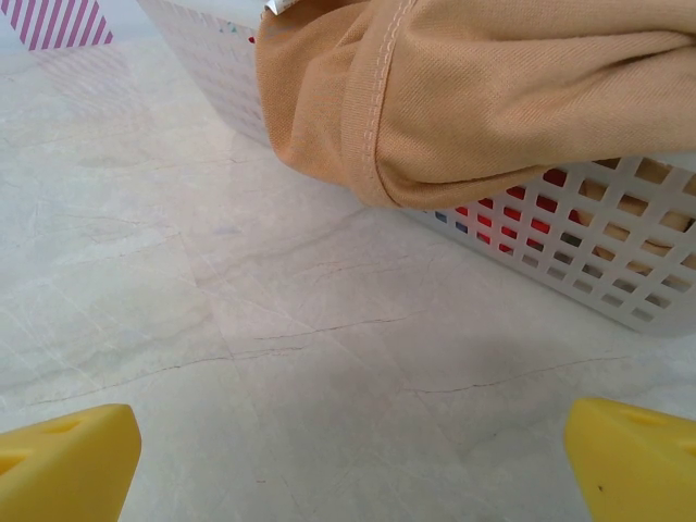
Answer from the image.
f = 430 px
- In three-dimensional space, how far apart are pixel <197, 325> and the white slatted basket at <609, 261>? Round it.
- ~17 cm
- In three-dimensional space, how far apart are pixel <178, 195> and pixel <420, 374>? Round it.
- ~17 cm
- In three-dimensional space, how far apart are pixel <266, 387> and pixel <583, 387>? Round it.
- ~12 cm
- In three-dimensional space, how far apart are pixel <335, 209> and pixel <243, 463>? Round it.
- ~13 cm
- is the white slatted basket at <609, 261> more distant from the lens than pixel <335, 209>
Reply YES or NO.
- NO
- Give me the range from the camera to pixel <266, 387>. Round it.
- ~17 cm
